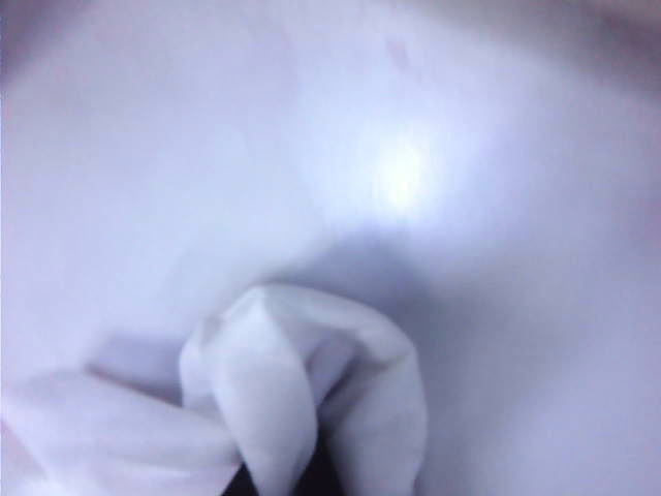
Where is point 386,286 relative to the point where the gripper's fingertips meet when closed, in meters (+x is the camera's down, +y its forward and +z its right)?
(-0.028, 0.014, 0.021)

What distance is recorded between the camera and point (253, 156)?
0.375 feet

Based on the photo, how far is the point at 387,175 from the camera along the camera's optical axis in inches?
4.27

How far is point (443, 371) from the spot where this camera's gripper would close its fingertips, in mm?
37

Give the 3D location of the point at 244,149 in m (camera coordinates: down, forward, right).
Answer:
(-0.024, 0.115, -0.022)

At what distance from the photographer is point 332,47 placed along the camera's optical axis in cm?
11.0

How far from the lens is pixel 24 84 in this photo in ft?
0.403

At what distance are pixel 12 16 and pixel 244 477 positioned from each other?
0.127 m

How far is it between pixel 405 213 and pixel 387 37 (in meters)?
0.040

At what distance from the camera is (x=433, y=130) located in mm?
106

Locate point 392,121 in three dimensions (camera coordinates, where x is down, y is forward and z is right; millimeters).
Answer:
(-29, 108, 13)

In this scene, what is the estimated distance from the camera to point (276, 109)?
11.3cm

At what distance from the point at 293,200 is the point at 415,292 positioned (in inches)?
1.43

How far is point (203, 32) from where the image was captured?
115 mm

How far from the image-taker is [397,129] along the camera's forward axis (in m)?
0.108

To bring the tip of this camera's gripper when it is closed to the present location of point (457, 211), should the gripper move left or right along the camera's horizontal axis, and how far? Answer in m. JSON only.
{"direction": "right", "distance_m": 0.036}

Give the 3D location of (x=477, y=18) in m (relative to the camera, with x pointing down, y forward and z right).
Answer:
(-0.050, 0.103, 0.031)

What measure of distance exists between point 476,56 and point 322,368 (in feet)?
0.248

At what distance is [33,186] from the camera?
125 millimetres
